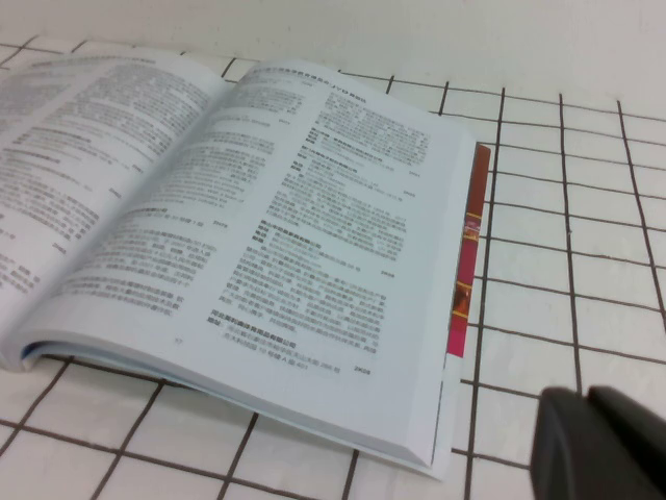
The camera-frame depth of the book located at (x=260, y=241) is 12.8 inches.
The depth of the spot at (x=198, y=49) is 23.4 inches.
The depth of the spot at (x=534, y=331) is 13.5 inches.
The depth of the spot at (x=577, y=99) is 21.7 inches.
